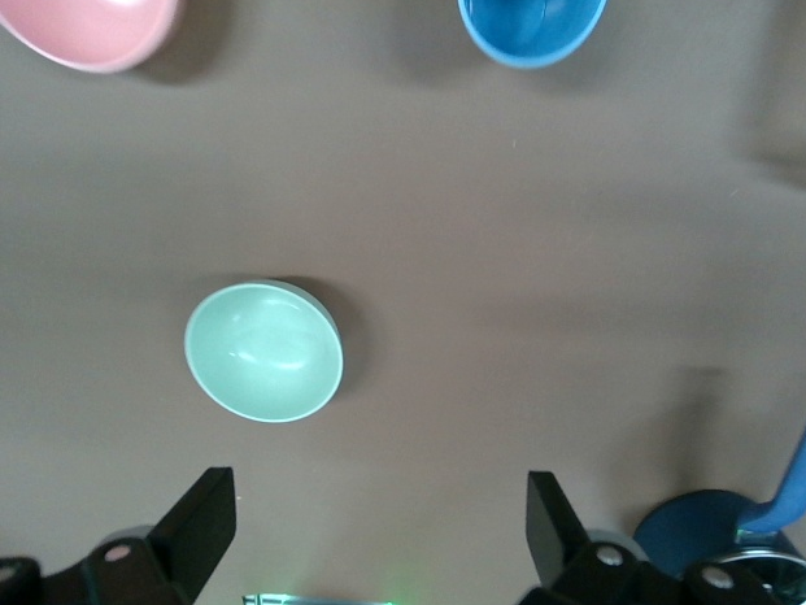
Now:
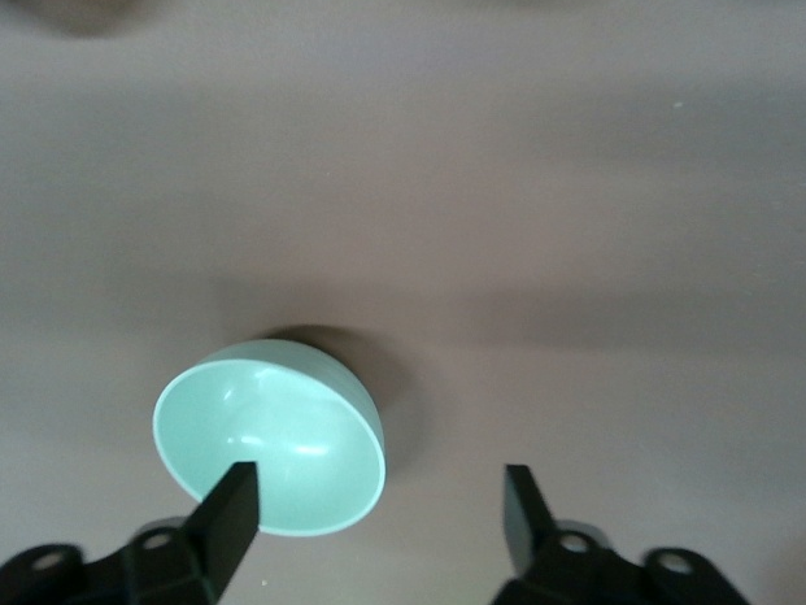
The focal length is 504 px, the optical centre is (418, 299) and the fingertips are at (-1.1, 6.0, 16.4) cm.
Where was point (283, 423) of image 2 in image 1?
[271, 346]
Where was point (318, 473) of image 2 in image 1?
[290, 382]
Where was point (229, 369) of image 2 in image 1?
[248, 294]
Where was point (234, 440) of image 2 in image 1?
[235, 355]
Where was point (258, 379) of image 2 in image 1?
[259, 310]
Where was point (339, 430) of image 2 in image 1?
[309, 351]
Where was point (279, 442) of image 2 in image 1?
[267, 360]
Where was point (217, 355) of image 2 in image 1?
[241, 283]
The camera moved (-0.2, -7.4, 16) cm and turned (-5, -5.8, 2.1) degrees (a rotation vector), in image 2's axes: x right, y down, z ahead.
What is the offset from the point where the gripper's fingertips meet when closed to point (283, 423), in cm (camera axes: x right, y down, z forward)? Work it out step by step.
Match in image 1: (271, 346)
Lens distortion: small
Corrected for the turn = (271, 346) rotated by (5, 5.8, -2.1) degrees = (326, 306)
Disparity in y = 306 - 423 = -117 px
Pixels from centre = 306 - 299 = 7 px
Depth = (focal length * move down - pixels from centre * move ahead) / disparity = (504 * (-7.4) - 7 * 16) / (-117) = (-3729.6 - 112) / (-117) = -3841.6 / (-117) = 32.8 cm
Right of the camera = (x - centre x) * depth / focal length = (283 - 418) * 32.8 / 504 = -8.8 cm
Down from the camera = (y - centre y) * depth / focal length = (423 - 299) * 32.8 / 504 = 8.1 cm
From the fingertips = (right, down, depth) - fingertips = (-8.8, 8.1, 32.8) - (-1.1, 6.0, 16.4) = (-7.7, 2.1, 16.4) cm
Between the fingers? no
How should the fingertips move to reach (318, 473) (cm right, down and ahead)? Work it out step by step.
Match in image 1: (290, 382)
Lens distortion: small
Corrected for the turn = (290, 382) rotated by (5, 5.8, -2.1) degrees = (346, 340)
Disparity in y = 340 - 473 = -133 px
Pixels from centre = 340 - 299 = 41 px
Depth = (focal length * move down - pixels from centre * move ahead) / disparity = (504 * (-7.4) - 41 * 16) / (-133) = (-3729.6 - 656) / (-133) = -4385.6 / (-133) = 33.0 cm
Right of the camera = (x - centre x) * depth / focal length = (318 - 418) * 33.0 / 504 = -6.5 cm
Down from the camera = (y - centre y) * depth / focal length = (473 - 299) * 33.0 / 504 = 11.4 cm
From the fingertips = (right, down, depth) - fingertips = (-6.5, 11.4, 33.0) - (-1.1, 6.0, 16.4) = (-5.4, 5.4, 16.6) cm
Between the fingers? no
